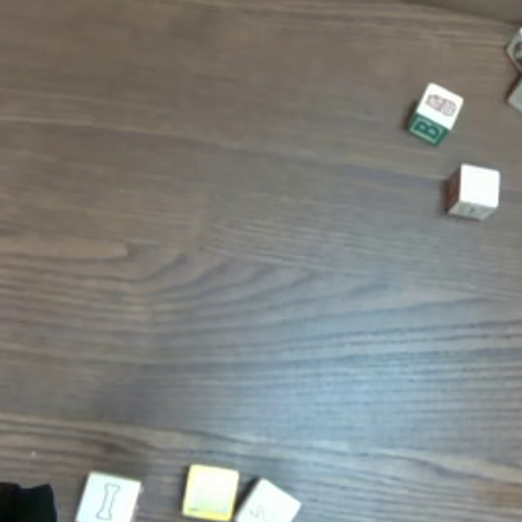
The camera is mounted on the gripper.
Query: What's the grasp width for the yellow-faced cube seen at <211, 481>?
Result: 3 cm
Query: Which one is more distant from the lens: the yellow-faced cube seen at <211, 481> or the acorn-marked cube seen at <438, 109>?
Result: the acorn-marked cube
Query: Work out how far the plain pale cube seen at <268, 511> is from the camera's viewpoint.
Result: 39 cm
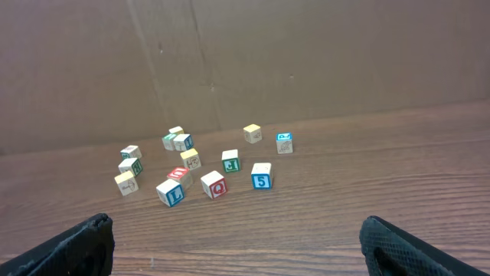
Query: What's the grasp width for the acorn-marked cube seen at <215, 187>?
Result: 4 cm
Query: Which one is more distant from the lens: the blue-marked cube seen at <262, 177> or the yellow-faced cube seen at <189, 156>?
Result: the yellow-faced cube
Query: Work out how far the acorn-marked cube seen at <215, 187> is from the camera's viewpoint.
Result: 40 cm
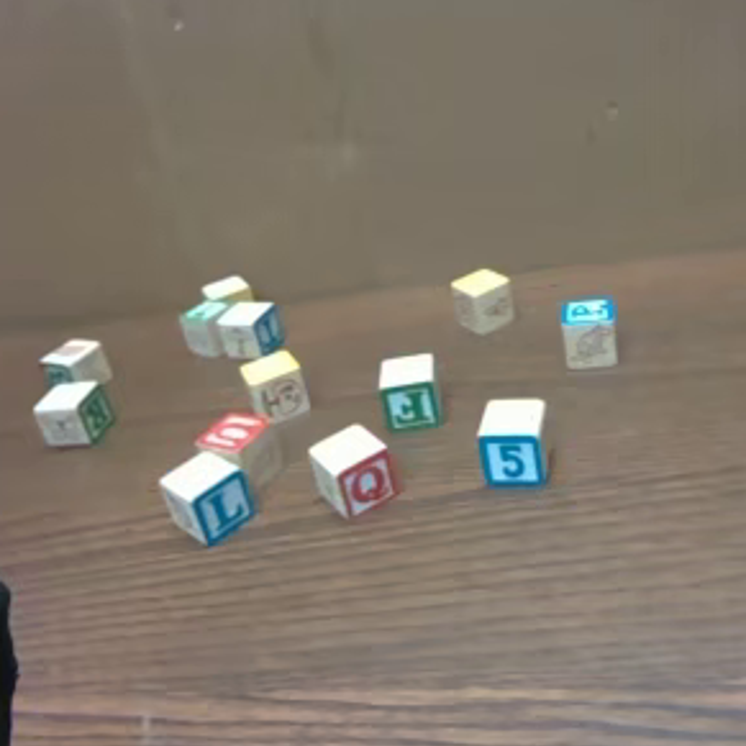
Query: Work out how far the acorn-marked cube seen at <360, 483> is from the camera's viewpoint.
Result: 40 cm
